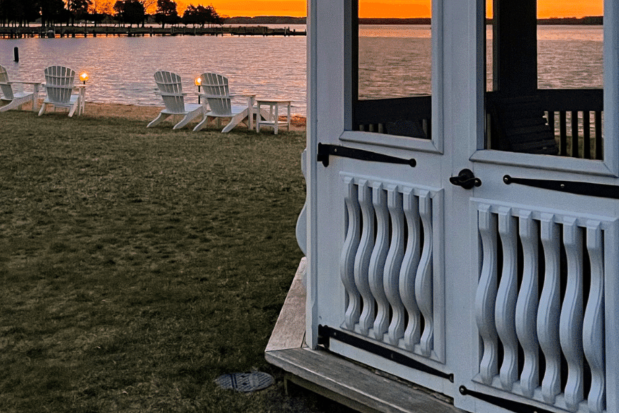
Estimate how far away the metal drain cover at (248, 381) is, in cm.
462.1
